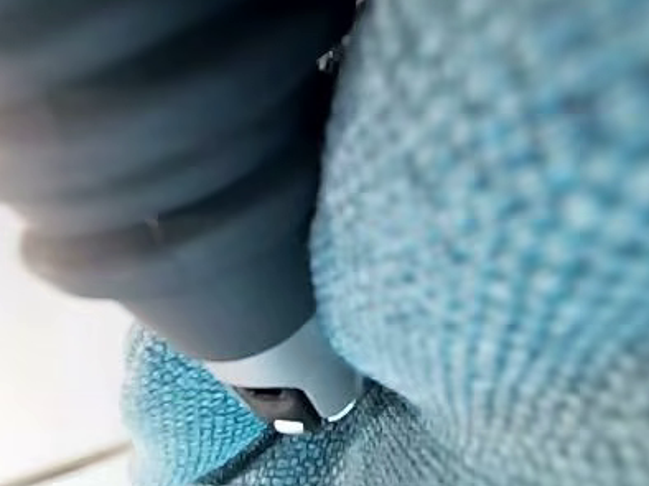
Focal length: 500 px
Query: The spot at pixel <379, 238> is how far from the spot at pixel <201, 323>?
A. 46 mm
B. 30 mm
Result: B
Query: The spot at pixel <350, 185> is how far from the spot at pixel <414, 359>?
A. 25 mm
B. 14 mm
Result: A
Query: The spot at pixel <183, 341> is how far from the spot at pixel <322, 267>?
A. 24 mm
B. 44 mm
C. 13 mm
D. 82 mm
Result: A
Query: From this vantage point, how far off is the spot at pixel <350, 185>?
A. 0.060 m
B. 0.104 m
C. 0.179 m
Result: A
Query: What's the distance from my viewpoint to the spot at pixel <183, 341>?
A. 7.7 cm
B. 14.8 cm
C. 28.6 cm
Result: A
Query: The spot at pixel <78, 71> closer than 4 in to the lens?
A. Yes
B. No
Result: A
